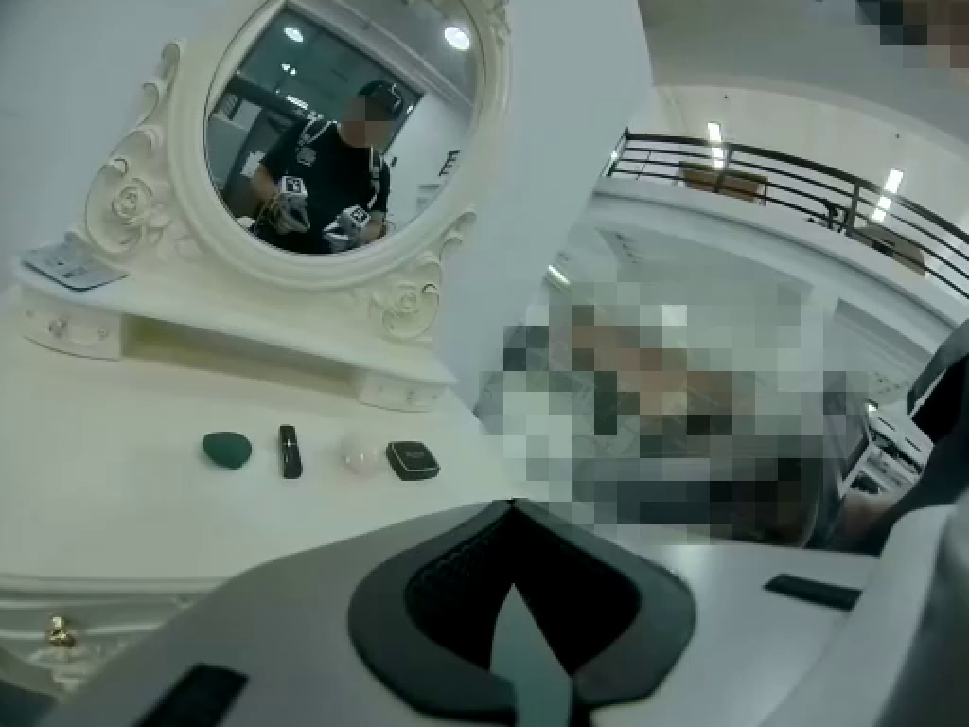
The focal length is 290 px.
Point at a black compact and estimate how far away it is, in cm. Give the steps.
Position in the image: (413, 462)
Endpoints: (388, 461), (436, 461)
Apparent size = 436 - 388 = 48 px
Physical size ≈ 7.0 cm
Depth = focal length * physical size / apparent size = 290 * 7.0 / 48 = 42.3 cm
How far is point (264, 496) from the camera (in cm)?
22.8
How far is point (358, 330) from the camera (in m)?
0.53
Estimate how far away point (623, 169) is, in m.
2.86
